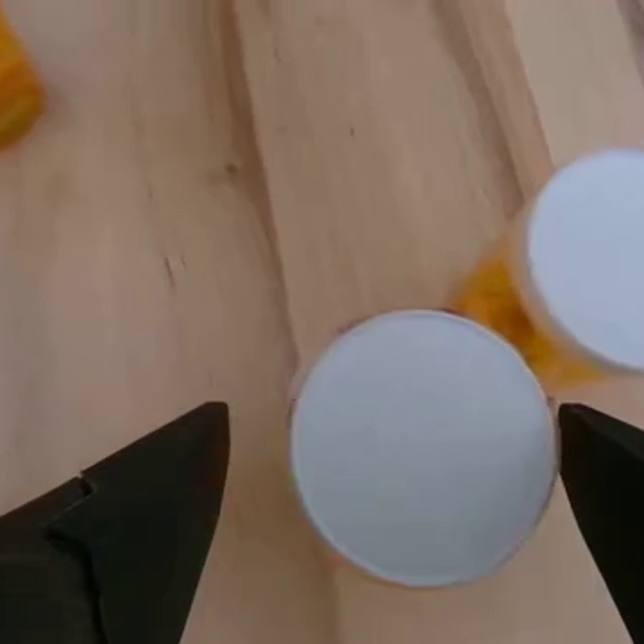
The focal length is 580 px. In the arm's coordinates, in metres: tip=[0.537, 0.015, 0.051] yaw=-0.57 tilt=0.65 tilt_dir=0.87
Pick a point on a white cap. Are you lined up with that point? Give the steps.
White cap: pixel (424, 449)
Going straight down, the gripper lands at: (404, 424)
Gap right in the image ≈ 0.001 m
Gap up in the image ≈ -0.005 m
Image right, in the arm's axes = (cos(yaw), sin(yaw)) = (cos(-0.57), sin(-0.57)) = (0.842, -0.540)
Image up, in the arm's axes = (-sin(yaw), cos(yaw)) = (0.540, 0.842)
Move = gap right * image right + gap up * image up = 0.001 * (0.842, -0.540) + (-0.005) * (0.540, 0.842) = (-0.002, -0.005) m
Target = tip + move = (0.537, 0.015) + (-0.002, -0.005) = (0.535, 0.010) m
Length of the move = sqrt((-0.002)^2 + (-0.005)^2) = 0.005 m
Lined up (within 0.02 m)? 0.005 < 0.02, so yes
